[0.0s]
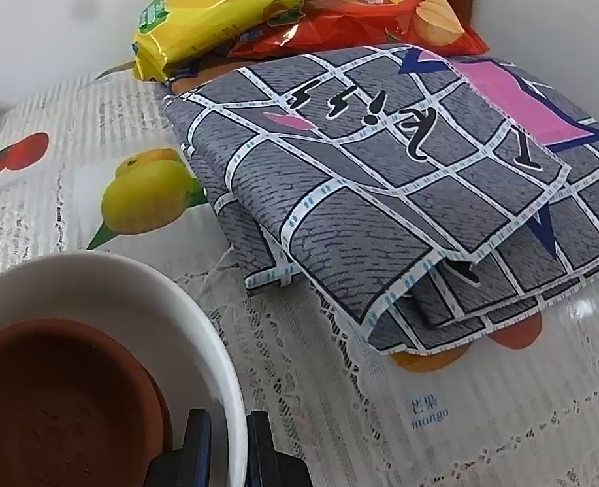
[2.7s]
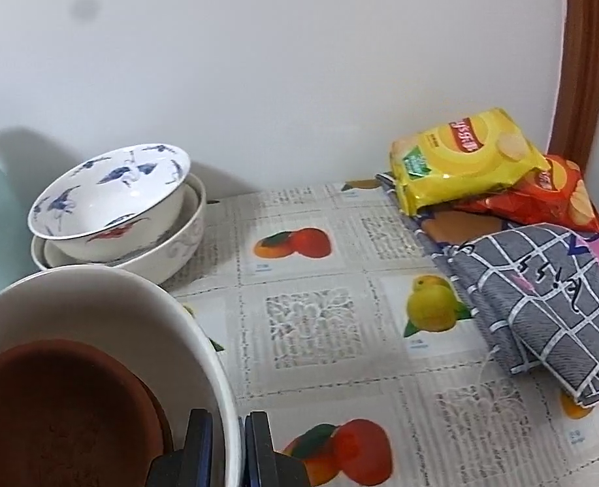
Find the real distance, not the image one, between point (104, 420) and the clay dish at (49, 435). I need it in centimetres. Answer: 2.2
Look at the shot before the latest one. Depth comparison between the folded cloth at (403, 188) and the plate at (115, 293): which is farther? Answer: folded cloth
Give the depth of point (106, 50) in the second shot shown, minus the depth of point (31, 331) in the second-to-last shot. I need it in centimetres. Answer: 28.9
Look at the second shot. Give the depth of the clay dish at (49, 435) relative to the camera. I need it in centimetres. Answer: 10.1
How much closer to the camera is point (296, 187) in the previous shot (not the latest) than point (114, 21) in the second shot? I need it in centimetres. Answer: 23.7
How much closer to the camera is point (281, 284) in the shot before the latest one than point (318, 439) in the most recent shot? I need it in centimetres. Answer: 10.0
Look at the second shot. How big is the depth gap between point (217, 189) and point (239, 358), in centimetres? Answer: 20.4
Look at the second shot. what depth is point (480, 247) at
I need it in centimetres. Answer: 36.0
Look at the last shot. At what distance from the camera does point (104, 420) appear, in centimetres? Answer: 10.6
